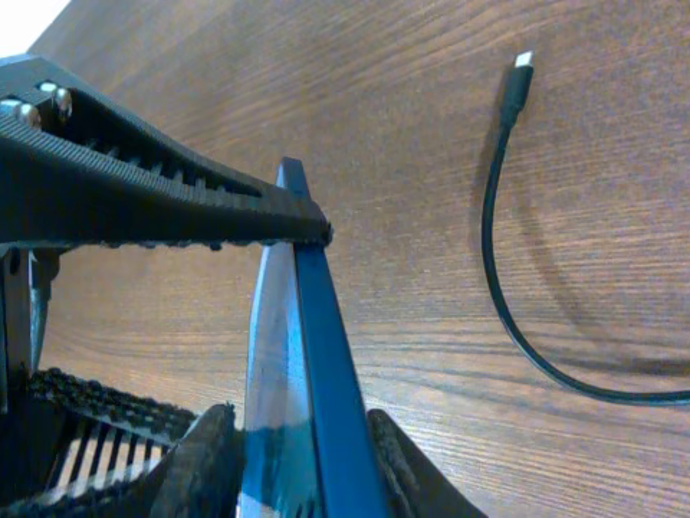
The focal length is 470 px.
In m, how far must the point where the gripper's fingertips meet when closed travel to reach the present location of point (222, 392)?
0.261

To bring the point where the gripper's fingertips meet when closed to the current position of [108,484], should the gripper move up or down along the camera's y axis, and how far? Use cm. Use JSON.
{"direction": "down", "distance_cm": 2.5}

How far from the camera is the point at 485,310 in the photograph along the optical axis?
22.0 centimetres

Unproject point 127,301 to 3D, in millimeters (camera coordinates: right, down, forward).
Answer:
(-207, 40, 426)

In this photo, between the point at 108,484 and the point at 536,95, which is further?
the point at 536,95

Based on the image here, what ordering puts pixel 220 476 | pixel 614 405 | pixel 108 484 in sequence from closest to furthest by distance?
pixel 220 476, pixel 108 484, pixel 614 405

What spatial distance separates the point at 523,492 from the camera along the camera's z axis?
0.682ft

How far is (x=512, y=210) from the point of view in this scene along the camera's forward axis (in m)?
0.214

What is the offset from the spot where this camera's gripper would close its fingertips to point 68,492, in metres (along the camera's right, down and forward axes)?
(-0.061, 0.025, 0.018)

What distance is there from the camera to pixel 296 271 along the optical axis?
0.330 ft

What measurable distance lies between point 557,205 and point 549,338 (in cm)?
5.6

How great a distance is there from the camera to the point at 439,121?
23.6 centimetres

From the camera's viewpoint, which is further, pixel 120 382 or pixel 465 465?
pixel 120 382

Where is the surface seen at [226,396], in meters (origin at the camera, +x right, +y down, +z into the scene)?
(-0.086, 0.099, 0.331)

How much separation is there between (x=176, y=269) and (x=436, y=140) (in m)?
0.241

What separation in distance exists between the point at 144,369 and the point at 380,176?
11.18 inches

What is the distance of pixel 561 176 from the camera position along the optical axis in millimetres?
202

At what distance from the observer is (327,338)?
86 mm

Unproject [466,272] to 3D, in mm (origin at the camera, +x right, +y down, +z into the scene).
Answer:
(56, 6, 226)

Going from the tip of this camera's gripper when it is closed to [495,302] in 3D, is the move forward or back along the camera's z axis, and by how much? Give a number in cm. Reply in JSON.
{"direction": "forward", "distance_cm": 11.9}

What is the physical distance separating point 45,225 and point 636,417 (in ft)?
0.672

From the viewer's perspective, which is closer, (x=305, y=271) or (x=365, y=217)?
(x=305, y=271)

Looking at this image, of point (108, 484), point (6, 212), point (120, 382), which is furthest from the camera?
point (120, 382)

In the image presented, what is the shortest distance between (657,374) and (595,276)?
0.133ft

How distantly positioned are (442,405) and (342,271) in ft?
0.291

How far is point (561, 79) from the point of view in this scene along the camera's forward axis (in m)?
0.204

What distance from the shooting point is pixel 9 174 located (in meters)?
0.061
